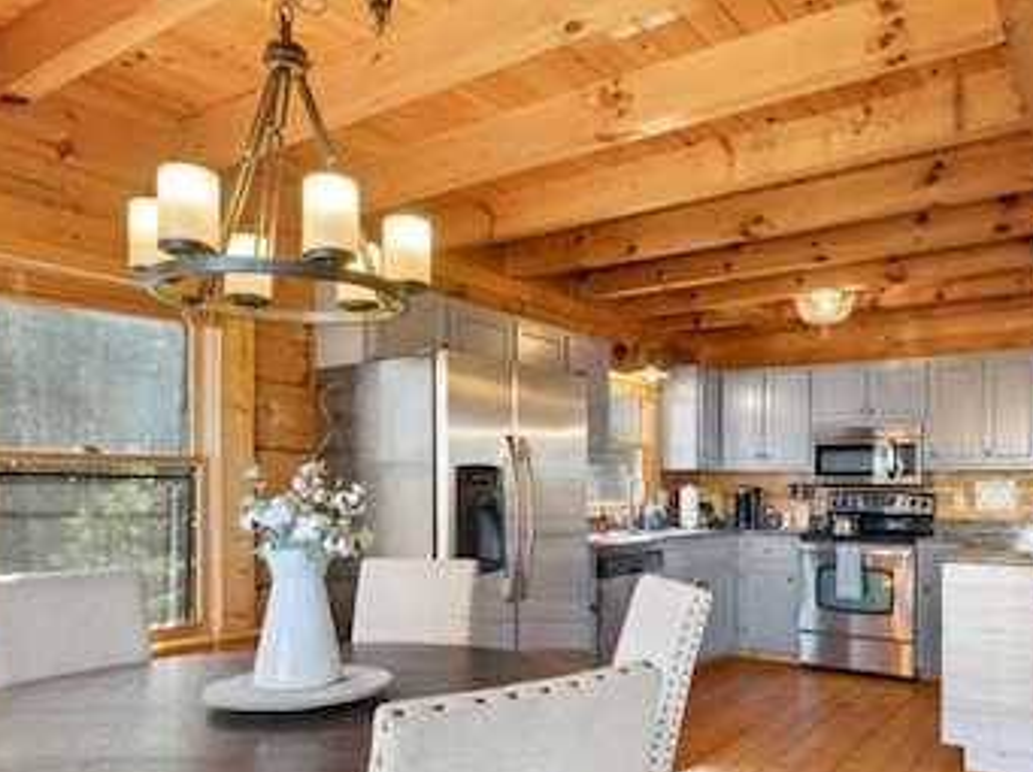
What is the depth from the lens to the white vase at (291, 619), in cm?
178.9
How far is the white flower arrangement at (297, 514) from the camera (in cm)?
175.0
